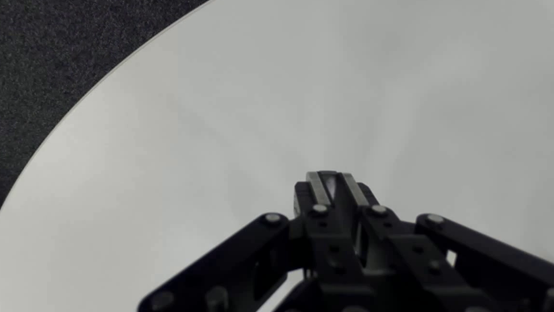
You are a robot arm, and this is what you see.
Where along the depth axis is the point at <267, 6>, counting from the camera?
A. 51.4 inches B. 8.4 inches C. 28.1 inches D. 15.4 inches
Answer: B.
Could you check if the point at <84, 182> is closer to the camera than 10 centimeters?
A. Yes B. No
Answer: B.
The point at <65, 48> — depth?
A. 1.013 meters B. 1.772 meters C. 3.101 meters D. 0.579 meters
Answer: A.
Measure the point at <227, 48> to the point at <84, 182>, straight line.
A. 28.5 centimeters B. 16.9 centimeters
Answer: B.
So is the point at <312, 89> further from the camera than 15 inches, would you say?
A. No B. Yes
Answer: A.
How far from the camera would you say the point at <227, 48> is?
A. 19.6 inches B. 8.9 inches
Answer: B.
